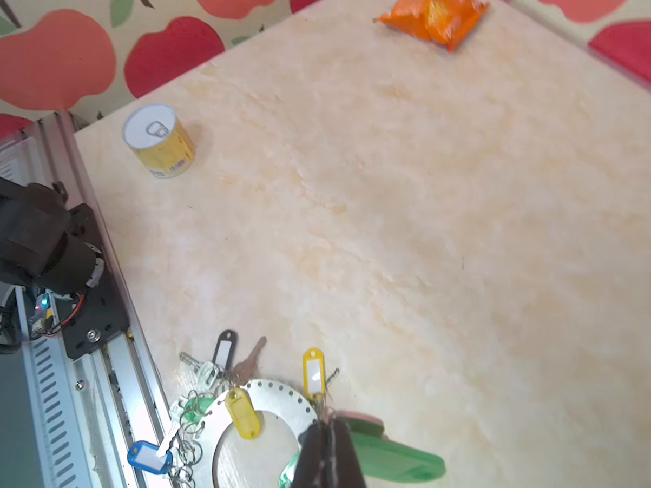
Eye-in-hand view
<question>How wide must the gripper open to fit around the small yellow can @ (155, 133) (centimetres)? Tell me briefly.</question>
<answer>My estimate is 6.8 cm.</answer>
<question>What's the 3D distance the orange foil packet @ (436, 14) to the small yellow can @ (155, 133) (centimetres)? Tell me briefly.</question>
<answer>I'd say 43.4 cm.</answer>
